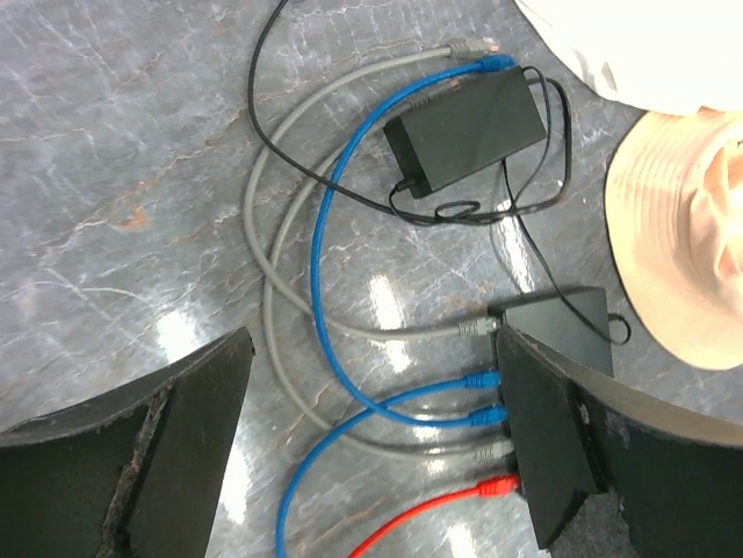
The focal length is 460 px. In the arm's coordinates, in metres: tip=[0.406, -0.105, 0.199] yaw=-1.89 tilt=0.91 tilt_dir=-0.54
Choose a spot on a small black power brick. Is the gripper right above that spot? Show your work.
Small black power brick: at (483, 121)
Spot straight below the gripper: (306, 308)
Gap right in the picture: about 0.122 m
Gap up in the picture: about 0.132 m
Picture right, in the arm's axes = (cos(yaw), sin(yaw)) = (cos(-1.89), sin(-1.89)) = (-0.314, -0.949)
Picture up, in the arm's axes = (-sin(yaw), cos(yaw)) = (0.949, -0.314)
Move = gap right * picture right + gap up * picture up = 0.122 * (-0.314, -0.949) + 0.132 * (0.949, -0.314) = (0.087, -0.157) m
New position = tip + move = (0.406, -0.105) + (0.087, -0.157) = (0.493, -0.262) m
Length of the move = sqrt(0.087^2 + (-0.157)^2) = 0.179 m
Lined up (within 0.02 m)? 0.179 >= 0.02, so no
